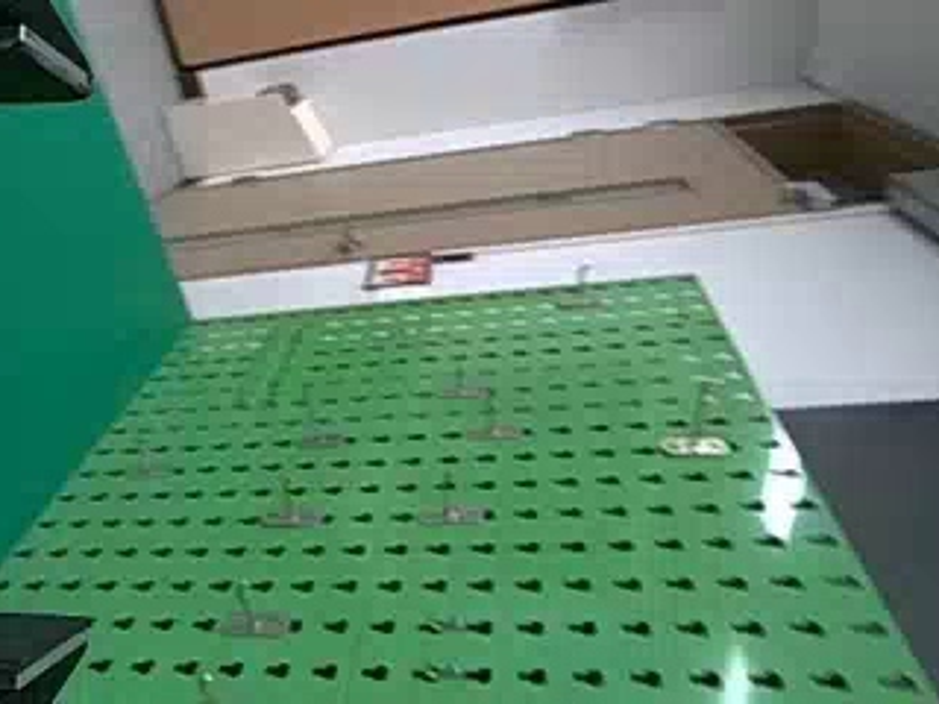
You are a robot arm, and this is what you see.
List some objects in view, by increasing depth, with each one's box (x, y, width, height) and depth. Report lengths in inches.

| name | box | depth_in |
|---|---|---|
| metal pegboard hook | [220, 581, 71, 58] | 26.6 |
| metal pegboard hook | [420, 472, 70, 53] | 29.8 |
| metal pegboard hook | [660, 378, 74, 80] | 31.0 |
| metal pegboard hook | [261, 475, 65, 53] | 31.5 |
| metal pegboard hook | [470, 390, 55, 50] | 34.5 |
| metal pegboard hook | [302, 384, 47, 65] | 36.7 |
| metal pegboard hook | [440, 361, 53, 38] | 38.3 |
| metal pegboard hook | [555, 264, 49, 47] | 45.4 |
| beige box | [158, 123, 637, 156] | 73.0 |
| beige box | [167, 94, 165, 85] | 102.8 |

